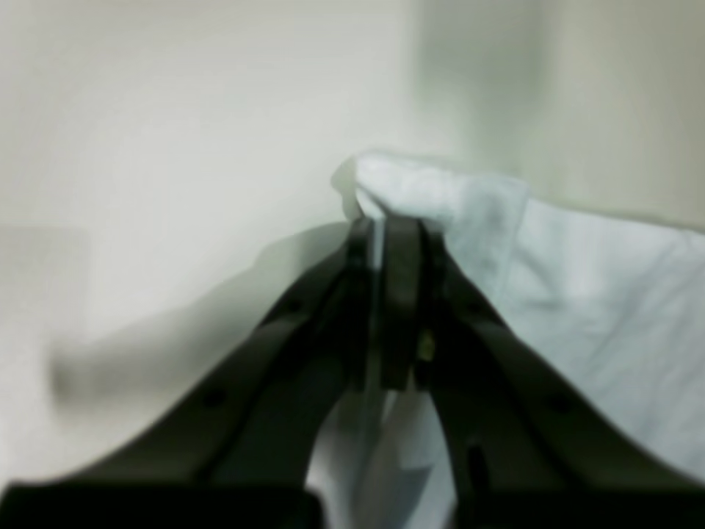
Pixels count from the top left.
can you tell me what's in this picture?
a black gripper is closed around the edge of a piece of white fabric, with a pale surface and soft shadows behind it.

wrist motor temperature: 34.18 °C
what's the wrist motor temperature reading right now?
34.18 °c

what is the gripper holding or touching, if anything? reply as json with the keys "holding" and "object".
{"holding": true, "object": "white fabric"}

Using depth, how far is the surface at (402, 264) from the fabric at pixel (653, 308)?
11.3 centimeters

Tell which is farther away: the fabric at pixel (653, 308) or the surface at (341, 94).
the fabric at pixel (653, 308)

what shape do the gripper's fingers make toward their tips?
they narrow toward the tips, like a wedge.

